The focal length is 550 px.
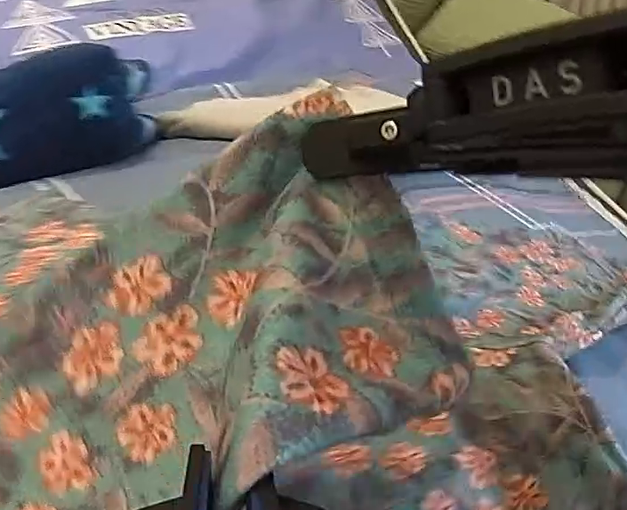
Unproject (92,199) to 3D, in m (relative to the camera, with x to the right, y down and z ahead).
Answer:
(-0.144, -0.039, 0.340)

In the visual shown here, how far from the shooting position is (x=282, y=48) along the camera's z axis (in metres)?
0.861

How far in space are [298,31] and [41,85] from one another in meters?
0.626

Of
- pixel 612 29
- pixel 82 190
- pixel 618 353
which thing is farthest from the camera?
pixel 82 190

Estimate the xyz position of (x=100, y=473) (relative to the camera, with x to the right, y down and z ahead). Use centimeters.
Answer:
(-7.4, 7.7, 17.2)

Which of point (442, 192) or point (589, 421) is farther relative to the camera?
point (442, 192)

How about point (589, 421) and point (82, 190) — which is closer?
point (589, 421)

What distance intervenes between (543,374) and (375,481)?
0.090 m

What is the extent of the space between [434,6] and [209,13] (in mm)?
743

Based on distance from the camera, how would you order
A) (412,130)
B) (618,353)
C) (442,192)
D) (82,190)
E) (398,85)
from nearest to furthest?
(412,130)
(618,353)
(82,190)
(442,192)
(398,85)

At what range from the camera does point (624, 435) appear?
237 millimetres

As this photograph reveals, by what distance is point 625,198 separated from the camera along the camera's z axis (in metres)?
1.225

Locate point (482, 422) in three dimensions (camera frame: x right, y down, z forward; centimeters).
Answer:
(7.7, 7.1, 22.8)

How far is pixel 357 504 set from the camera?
186 mm

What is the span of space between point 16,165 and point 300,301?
1.066ft

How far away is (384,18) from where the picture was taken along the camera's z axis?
3.417ft

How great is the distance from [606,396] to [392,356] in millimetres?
182

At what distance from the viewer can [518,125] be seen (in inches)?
3.84

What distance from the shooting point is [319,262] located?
0.155 meters

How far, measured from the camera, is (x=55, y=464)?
17.5cm

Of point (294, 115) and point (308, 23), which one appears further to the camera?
point (308, 23)

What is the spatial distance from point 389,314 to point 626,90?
0.093m

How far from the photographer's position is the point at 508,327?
0.945 feet
